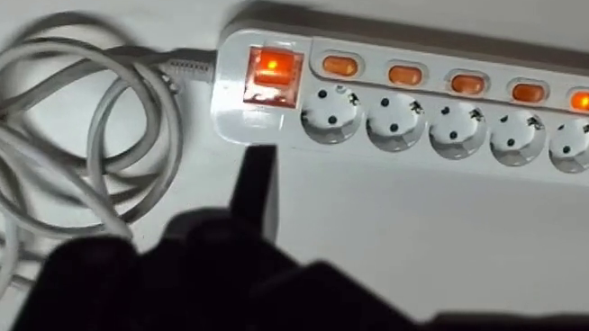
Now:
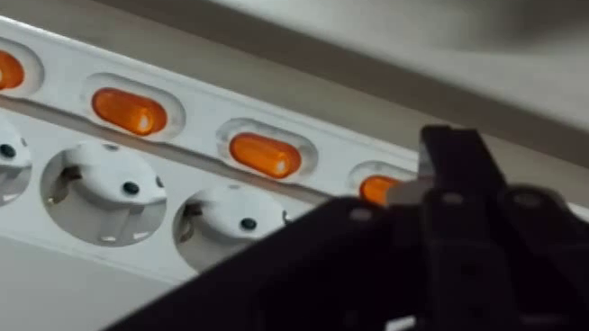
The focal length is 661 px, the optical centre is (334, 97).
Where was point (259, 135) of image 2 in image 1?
[464, 75]
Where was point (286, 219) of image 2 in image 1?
[481, 117]
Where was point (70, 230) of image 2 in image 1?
[379, 146]
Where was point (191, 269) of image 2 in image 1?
[441, 157]
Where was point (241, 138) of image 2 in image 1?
[456, 78]
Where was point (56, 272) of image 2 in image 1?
[338, 206]
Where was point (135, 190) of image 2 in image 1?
[396, 128]
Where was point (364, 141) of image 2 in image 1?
[510, 68]
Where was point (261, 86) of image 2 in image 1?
[456, 55]
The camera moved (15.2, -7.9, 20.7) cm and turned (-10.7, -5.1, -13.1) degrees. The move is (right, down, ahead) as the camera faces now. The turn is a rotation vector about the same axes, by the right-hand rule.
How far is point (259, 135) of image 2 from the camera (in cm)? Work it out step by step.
Same point in image 1: (464, 75)
Lens distortion: small
With the camera's turn undone = (464, 75) rotated by (10.7, 5.1, 13.1) degrees = (545, -13)
Parallax in x = 545 - 259 = 286 px
Pixels from centre = 545 - 334 = 211 px
Depth = (focal length * move right - pixels from centre * move ahead) / parallax = (661 * 15.2 - 211 * 20.7) / 286 = (10047.2 - 4367.7) / 286 = 5679.5 / 286 = 19.9 cm
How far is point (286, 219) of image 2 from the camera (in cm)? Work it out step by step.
Same point in image 1: (481, 117)
Lens distortion: small
With the camera's turn undone = (481, 117) rotated by (10.7, 5.1, 13.1) degrees = (551, 34)
Parallax in x = 551 - 286 = 265 px
Pixels from centre = 551 - 334 = 217 px
Depth = (focal length * move right - pixels from centre * move ahead) / parallax = (661 * 15.2 - 217 * 20.7) / 265 = (10047.2 - 4491.9) / 265 = 5555.3 / 265 = 21.0 cm
